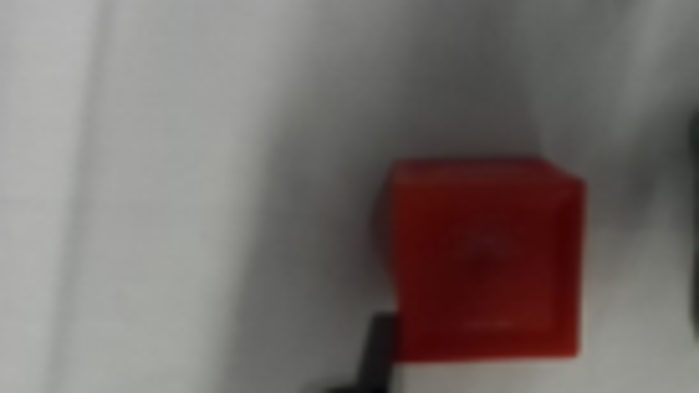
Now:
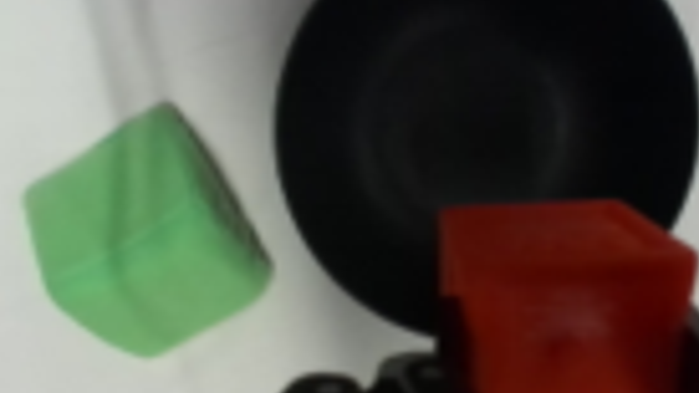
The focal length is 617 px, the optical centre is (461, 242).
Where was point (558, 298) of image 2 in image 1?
moved
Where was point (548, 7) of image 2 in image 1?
out of view
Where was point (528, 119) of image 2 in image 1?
out of view
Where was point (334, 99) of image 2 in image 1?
out of view
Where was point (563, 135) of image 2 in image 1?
out of view
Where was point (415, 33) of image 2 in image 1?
out of view
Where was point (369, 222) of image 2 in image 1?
out of view
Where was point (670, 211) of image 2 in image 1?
out of view
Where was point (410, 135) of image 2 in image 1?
out of view
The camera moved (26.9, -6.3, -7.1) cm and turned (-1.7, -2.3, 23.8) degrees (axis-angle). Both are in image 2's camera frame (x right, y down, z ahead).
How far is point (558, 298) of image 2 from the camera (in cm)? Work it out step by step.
Match in image 1: it moved, so can't triangulate
Estimated depth ≈ 13.3 cm
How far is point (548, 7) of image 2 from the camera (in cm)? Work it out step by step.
Match in image 1: out of view, so can't triangulate
Estimated depth ≈ 27.9 cm
